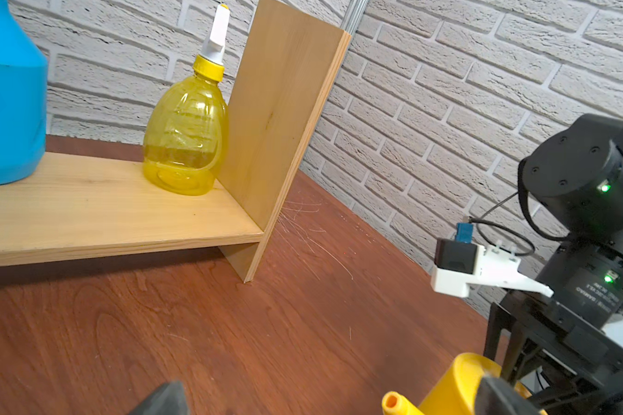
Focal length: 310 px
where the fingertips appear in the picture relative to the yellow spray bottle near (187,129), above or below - below
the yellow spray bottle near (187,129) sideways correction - 166 mm left
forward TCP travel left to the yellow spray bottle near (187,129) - 296 mm
